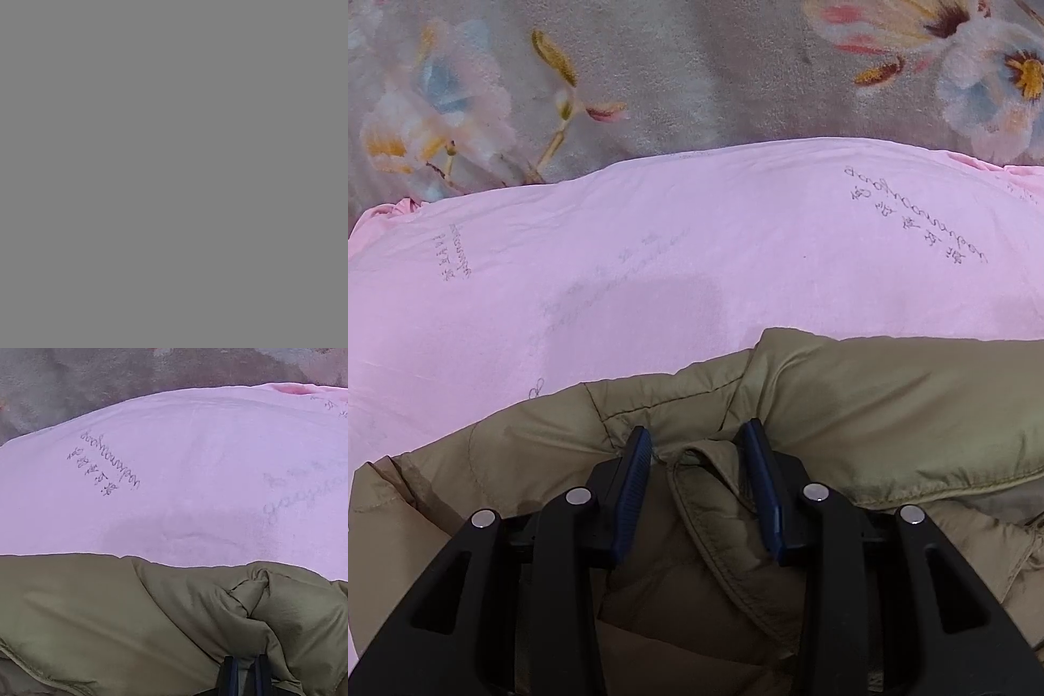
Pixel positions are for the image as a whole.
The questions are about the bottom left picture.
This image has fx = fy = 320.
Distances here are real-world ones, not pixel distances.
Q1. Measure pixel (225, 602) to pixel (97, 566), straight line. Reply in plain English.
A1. ~58 millimeters

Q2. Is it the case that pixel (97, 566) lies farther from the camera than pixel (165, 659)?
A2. Yes.

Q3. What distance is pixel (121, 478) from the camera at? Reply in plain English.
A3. 216 millimeters.

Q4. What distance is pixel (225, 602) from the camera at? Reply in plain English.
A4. The depth is 106 millimeters.

